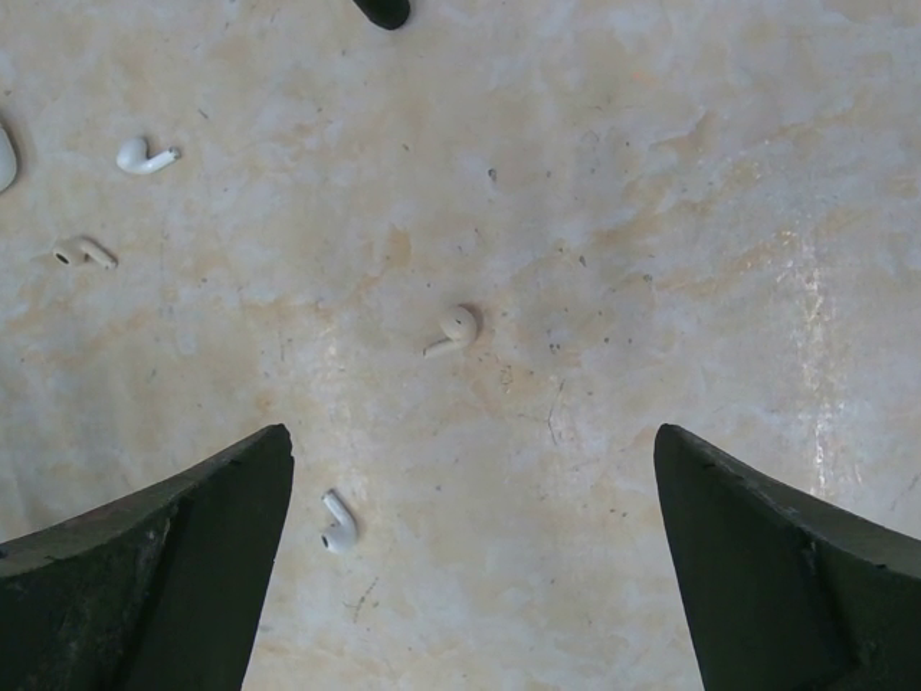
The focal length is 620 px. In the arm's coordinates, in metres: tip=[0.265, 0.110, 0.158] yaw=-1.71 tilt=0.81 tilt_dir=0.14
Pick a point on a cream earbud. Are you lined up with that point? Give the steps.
Cream earbud: at (75, 248)
Where the gripper would land if lowered vertically: (565, 366)
Gap right in the image ≈ -0.279 m
Gap up in the image ≈ 0.057 m
Image right, in the arm's axes = (cos(yaw), sin(yaw)) = (cos(-1.71), sin(-1.71)) = (-0.139, -0.990)
Image up, in the arm's axes = (-sin(yaw), cos(yaw)) = (0.990, -0.139)
Move = gap right × image right + gap up × image up = -0.279 × (-0.139, -0.990) + 0.057 × (0.990, -0.139) = (0.095, 0.268) m
Target = tip + move = (0.265, 0.110) + (0.095, 0.268) = (0.360, 0.378) m
Length of the move = √(0.095² + 0.268²) = 0.284 m
Lined up (within 0.02 m)? 0.284 ≥ 0.02, so no
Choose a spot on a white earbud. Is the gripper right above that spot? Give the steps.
White earbud: at (135, 164)
Where the gripper would land if lowered vertically: (565, 366)
Gap right in the image ≈ -0.225 m
Gap up in the image ≈ 0.099 m
Image right, in the arm's axes = (cos(yaw), sin(yaw)) = (cos(-1.71), sin(-1.71)) = (-0.139, -0.990)
Image up, in the arm's axes = (-sin(yaw), cos(yaw)) = (0.990, -0.139)
Move = gap right × image right + gap up × image up = -0.225 × (-0.139, -0.990) + 0.099 × (0.990, -0.139) = (0.129, 0.209) m
Target = tip + move = (0.265, 0.110) + (0.129, 0.209) = (0.394, 0.319) m
Length of the move = √(0.129² + 0.209²) = 0.246 m
Lined up (within 0.02 m)? 0.246 ≥ 0.02, so no
